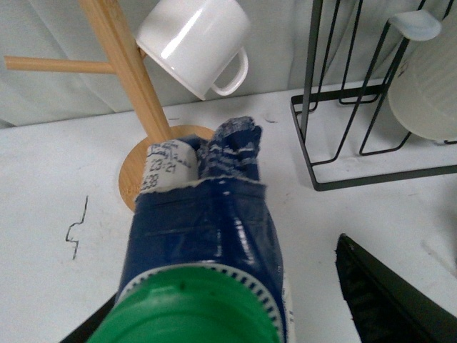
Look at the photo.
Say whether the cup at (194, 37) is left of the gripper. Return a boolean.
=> True
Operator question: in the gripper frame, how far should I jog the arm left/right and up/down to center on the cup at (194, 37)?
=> Left: 3.1 centimeters, up: 5.4 centimeters
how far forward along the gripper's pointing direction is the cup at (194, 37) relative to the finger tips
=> About 13.5 centimeters
